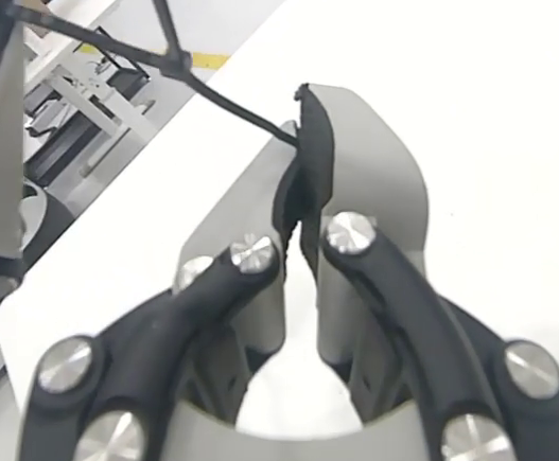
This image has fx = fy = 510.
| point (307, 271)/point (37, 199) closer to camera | point (307, 271) |
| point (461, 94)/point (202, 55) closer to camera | point (461, 94) |
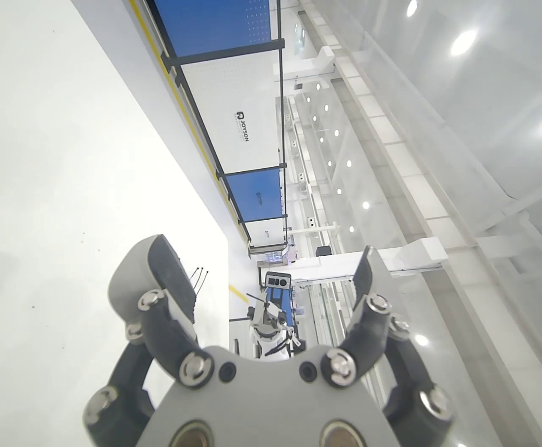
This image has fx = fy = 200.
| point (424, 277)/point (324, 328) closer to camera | point (424, 277) |
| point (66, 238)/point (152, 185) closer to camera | point (66, 238) |
